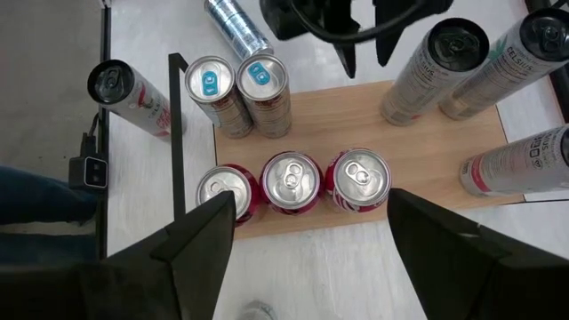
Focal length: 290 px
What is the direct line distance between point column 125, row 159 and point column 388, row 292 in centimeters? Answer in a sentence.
I get 44.7 centimetres.
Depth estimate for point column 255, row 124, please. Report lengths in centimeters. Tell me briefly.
Around 37.7 centimetres.
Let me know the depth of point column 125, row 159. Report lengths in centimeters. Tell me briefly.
About 46.4 centimetres from the camera.
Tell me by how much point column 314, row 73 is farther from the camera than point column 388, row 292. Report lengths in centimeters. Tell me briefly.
Close to 7.6 centimetres.
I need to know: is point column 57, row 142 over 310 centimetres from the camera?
No
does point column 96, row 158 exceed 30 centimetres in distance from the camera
Yes
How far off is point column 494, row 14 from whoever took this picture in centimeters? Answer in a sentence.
The depth is 48.3 centimetres.
